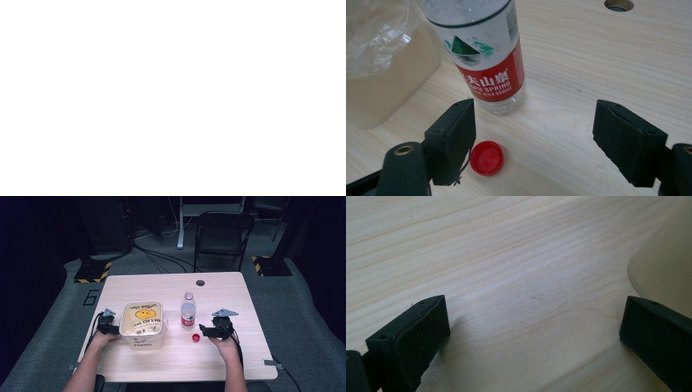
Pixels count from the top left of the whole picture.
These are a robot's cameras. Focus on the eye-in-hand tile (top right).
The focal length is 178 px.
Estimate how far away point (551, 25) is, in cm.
29.8
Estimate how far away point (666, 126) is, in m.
0.185
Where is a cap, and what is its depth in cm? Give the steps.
Pixel: (486, 158)
Opposite edges: (481, 174), (492, 141)
Span in pixels = √((492 − 481)² + (174 − 141)²) = 35 px
Real span ≈ 3.2 cm
Distance from the camera = focal length × real span / span in pixels = 178 × 3.2 / 35 = 16.3 cm
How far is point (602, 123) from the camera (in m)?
0.089
